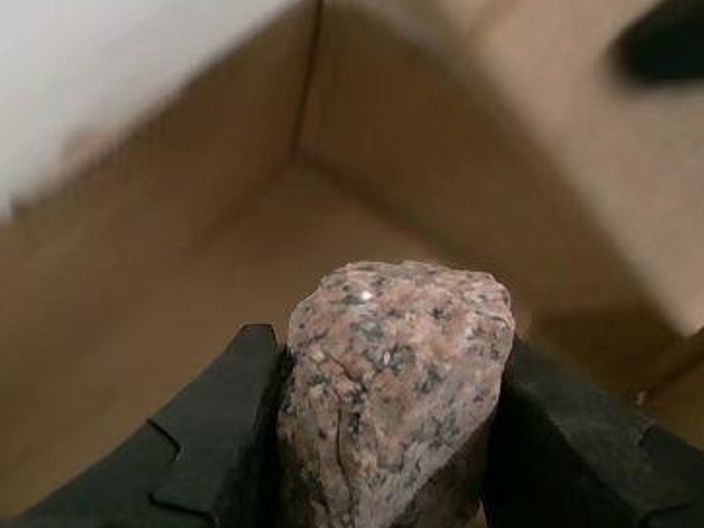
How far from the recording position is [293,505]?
0.083 meters

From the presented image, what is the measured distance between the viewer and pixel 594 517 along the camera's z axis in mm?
68

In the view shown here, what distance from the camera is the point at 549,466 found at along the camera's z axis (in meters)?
0.076

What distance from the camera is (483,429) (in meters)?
0.089

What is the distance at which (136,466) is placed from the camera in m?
0.065

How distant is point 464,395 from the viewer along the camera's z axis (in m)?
0.083

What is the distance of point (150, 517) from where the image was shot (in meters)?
0.056
